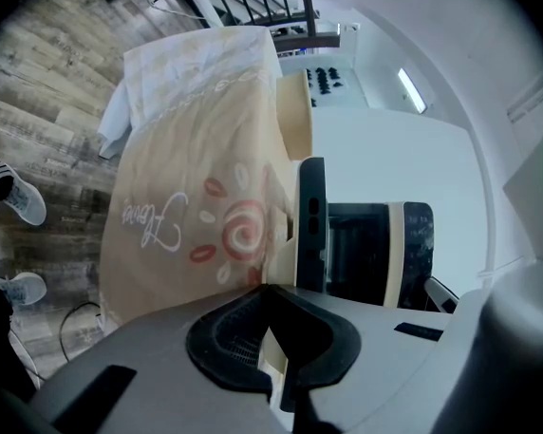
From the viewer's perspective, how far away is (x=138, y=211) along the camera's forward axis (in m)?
0.148

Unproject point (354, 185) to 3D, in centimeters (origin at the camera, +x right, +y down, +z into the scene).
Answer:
(118.2, -44.0, 186.3)

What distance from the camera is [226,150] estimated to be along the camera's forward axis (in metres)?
0.107

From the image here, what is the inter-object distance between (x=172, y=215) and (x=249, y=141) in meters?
0.101

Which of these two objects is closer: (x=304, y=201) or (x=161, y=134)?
(x=304, y=201)

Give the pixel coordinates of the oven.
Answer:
(365, 253)

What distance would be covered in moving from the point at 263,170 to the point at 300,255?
0.246 feet

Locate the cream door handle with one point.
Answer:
(284,251)

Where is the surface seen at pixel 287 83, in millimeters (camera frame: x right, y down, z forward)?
(24, -186, 155)

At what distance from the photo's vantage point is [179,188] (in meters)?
0.121

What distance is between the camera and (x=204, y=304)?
77 millimetres

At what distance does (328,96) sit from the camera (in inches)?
104.59

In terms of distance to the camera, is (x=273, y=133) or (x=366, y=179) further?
(x=366, y=179)

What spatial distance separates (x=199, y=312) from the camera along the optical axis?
0.066 meters

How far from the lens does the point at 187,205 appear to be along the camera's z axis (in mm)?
117

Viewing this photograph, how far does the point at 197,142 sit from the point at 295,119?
0.127 metres

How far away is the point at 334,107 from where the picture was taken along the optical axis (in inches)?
97.28

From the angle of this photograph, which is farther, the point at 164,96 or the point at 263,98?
the point at 164,96

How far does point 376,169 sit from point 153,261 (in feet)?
8.384
